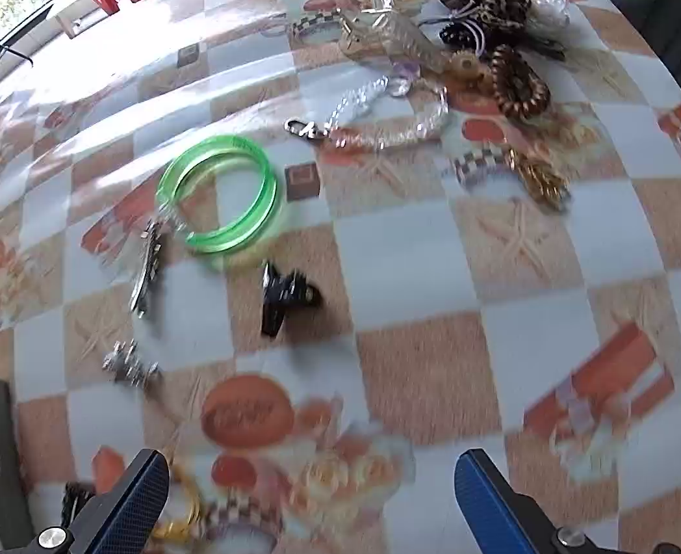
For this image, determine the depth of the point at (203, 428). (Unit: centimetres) Roughly 19.8 centimeters
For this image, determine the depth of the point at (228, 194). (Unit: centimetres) Roughly 23.9 centimeters
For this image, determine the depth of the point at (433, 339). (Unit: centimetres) Roughly 19.6 centimeters
